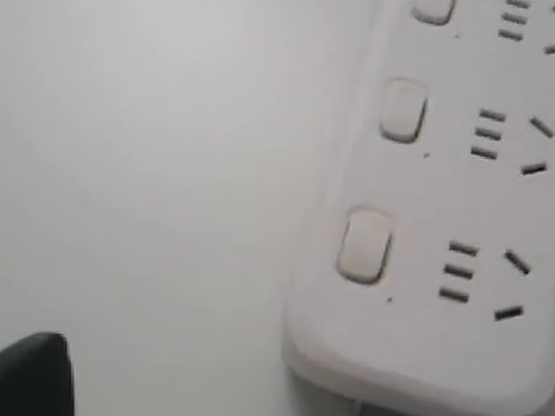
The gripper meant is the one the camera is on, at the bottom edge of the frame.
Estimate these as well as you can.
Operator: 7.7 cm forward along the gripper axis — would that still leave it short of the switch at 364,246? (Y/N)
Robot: N
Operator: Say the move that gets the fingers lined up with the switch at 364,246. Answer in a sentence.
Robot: The sideways and vertical offset from the gripper's axis to the switch at 364,246 is 0.3 cm right and 0.7 cm up.
